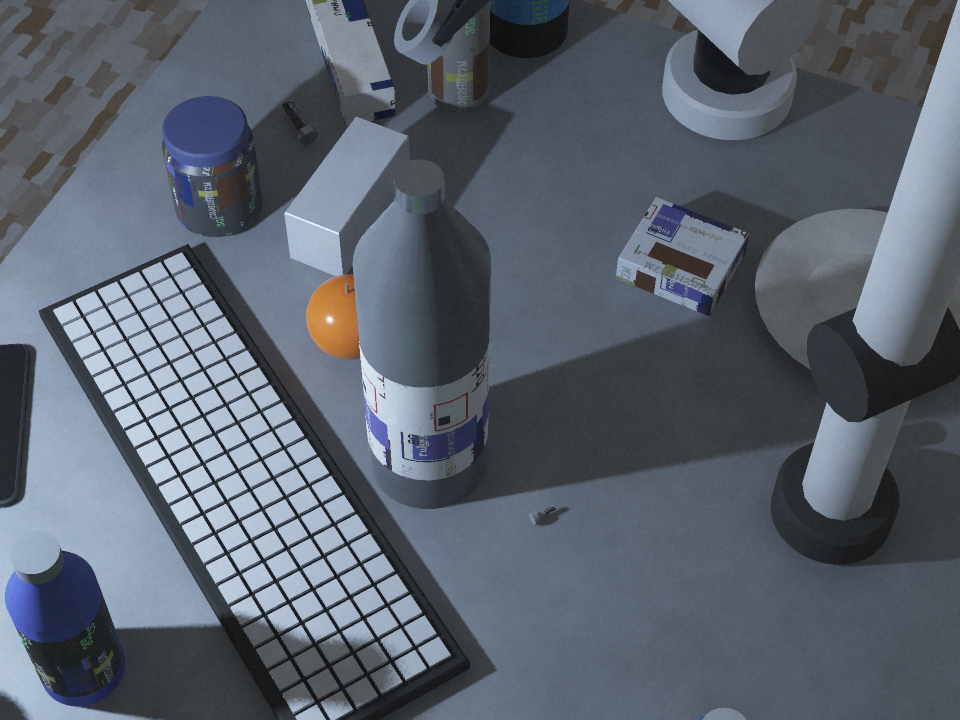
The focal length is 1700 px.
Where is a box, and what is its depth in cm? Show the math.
Location: (345, 196)
Endpoints: (303, 262), (388, 129)
Size in the image = sqrt((388 - 303)**2 + (262 - 129)**2) = 158 px
True size ~ 13.0 cm
Depth = focal length * true size / size in the image = 1700 * 13.0 / 158 = 139.9 cm
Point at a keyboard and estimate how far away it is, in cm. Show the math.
Location: (252, 497)
Endpoints: (171, 538), (324, 448)
Size in the image = sqrt((324 - 171)**2 + (538 - 448)**2) = 178 px
True size ~ 13.0 cm
Depth = focal length * true size / size in the image = 1700 * 13.0 / 178 = 124.2 cm
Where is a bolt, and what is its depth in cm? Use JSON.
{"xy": [300, 124], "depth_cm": 145.0}
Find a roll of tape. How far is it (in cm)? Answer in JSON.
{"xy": [421, 29], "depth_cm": 121.1}
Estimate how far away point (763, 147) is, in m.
1.45
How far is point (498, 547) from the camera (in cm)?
122.4
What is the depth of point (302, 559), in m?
1.20
